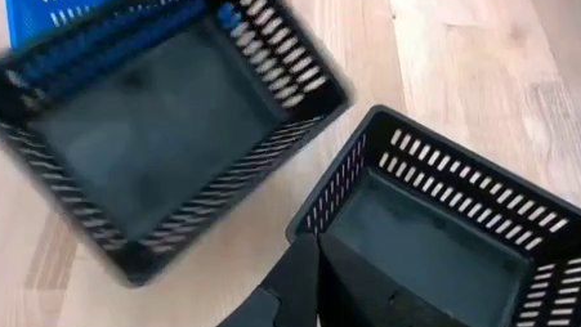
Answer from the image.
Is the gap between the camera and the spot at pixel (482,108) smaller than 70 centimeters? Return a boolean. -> True
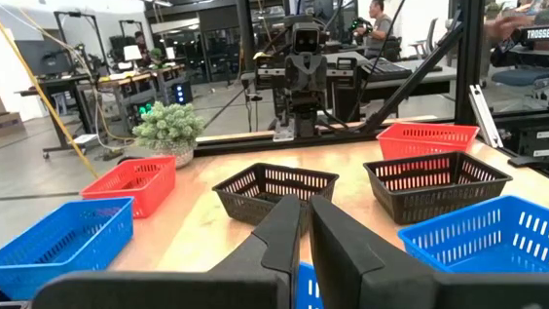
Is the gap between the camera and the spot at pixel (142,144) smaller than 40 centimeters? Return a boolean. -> False
